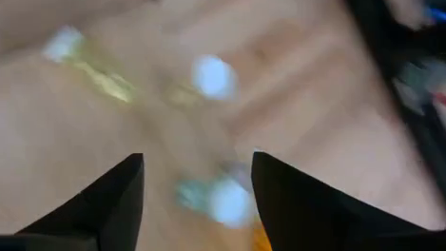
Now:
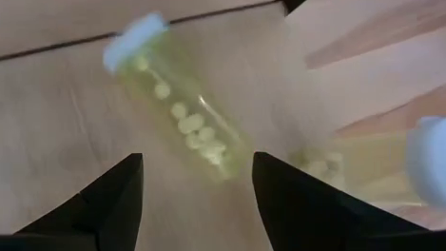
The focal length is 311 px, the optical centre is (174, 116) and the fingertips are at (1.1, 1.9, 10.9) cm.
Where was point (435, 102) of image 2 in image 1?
[271, 38]
